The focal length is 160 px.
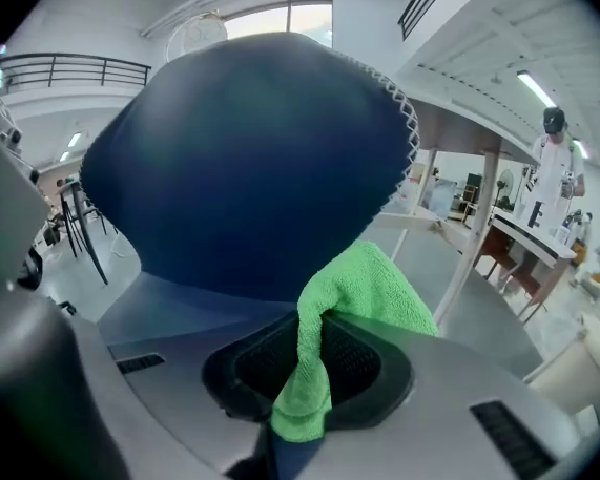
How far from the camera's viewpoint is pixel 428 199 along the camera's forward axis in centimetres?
222.5

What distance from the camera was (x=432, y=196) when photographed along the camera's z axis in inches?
84.38

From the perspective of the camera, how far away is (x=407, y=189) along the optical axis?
6.997 feet

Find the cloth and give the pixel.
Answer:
(356, 291)

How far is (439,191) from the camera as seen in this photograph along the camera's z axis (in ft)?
6.788

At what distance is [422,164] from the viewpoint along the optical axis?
7.680 ft

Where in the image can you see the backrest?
(246, 154)
